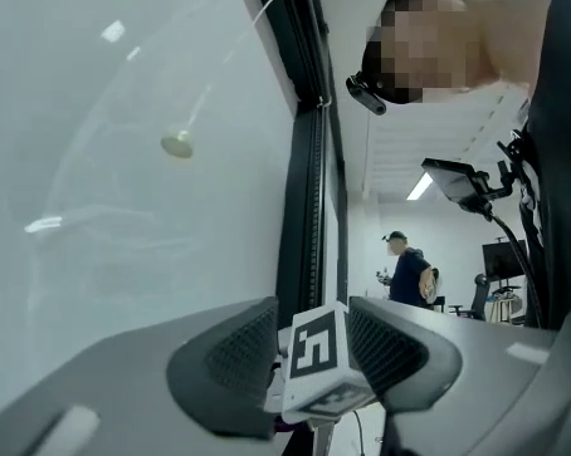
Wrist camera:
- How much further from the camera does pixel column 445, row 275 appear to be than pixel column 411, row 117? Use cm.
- 112 cm
